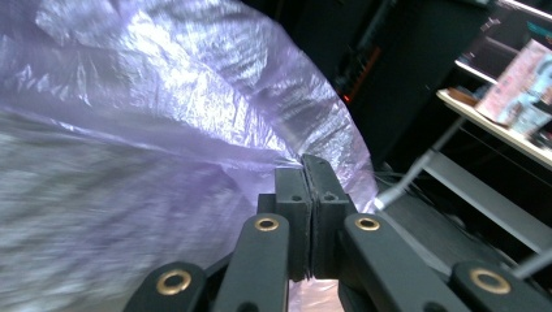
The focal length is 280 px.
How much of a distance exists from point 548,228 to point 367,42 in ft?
4.778

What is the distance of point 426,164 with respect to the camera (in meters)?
1.734

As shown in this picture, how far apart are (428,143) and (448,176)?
0.734ft

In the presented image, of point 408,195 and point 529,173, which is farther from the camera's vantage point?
point 408,195

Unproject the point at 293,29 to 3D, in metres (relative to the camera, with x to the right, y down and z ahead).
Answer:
(0.092, -0.643, 1.430)

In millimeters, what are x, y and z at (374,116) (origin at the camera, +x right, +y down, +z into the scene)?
(636, -255, 1818)

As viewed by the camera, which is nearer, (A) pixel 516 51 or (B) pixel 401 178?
(A) pixel 516 51

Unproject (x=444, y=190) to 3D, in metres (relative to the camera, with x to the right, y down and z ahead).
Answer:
(1.138, 0.232, 1.893)

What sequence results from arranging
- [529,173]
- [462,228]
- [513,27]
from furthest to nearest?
[462,228], [529,173], [513,27]

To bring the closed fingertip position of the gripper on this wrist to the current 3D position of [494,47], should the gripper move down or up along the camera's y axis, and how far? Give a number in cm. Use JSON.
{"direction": "up", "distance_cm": 54.2}

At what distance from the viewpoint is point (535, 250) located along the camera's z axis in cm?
148.5

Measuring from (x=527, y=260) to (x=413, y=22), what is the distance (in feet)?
4.768

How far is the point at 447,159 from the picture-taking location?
1.699m

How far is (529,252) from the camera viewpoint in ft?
5.413

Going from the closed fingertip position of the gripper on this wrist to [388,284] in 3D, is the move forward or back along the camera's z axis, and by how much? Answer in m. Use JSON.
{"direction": "back", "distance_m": 0.062}

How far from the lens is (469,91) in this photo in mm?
1411

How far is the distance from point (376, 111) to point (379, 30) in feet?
1.803

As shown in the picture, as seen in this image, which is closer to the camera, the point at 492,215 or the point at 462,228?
the point at 492,215

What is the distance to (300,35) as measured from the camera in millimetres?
1427

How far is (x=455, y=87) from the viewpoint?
1.421m

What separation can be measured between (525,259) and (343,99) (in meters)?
1.475

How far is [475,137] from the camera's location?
165.4 cm

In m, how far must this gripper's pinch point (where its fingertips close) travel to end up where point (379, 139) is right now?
1.735

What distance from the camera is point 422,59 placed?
151.4cm

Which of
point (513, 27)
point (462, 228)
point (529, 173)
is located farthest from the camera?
point (462, 228)

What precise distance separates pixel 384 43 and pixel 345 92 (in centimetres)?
39.7

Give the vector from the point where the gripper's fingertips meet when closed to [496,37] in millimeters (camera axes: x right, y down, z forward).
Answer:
(1072, -588, 1259)
